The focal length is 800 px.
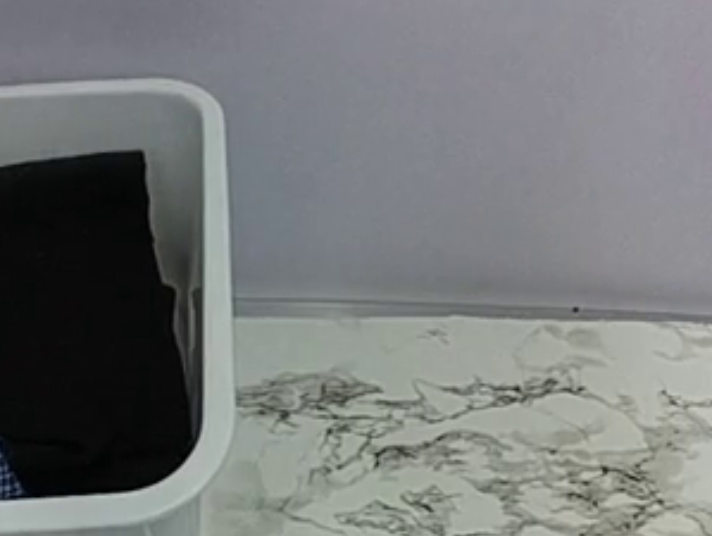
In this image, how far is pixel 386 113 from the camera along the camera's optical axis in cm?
48.1

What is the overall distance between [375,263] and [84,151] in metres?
0.214

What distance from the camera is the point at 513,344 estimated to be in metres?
0.556

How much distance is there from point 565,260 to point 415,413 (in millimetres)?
166

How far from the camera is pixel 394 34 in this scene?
17.53 inches

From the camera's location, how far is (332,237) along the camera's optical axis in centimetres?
54.0

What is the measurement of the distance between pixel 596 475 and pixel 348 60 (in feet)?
0.967

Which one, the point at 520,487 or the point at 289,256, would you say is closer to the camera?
the point at 520,487

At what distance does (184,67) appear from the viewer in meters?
0.449

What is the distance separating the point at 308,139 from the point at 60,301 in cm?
17.9

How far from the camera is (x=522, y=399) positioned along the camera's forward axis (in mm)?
519

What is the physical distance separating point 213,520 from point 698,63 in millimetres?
402

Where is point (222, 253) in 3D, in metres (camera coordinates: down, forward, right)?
(-0.007, 0.341, -0.057)

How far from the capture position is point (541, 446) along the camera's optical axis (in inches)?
19.34

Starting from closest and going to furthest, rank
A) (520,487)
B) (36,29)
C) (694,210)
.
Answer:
(36,29)
(520,487)
(694,210)

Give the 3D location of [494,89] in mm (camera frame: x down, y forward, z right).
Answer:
(-109, 474, 82)

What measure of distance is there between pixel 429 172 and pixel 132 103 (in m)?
0.191

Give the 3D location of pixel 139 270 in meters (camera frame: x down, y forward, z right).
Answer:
(0.000, 0.421, -0.116)

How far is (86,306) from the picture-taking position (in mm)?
397

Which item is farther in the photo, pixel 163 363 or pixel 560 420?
pixel 560 420

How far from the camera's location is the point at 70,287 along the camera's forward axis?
1.330 feet

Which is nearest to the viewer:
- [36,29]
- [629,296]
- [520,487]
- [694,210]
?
[36,29]

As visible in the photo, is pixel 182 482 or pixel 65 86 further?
pixel 65 86
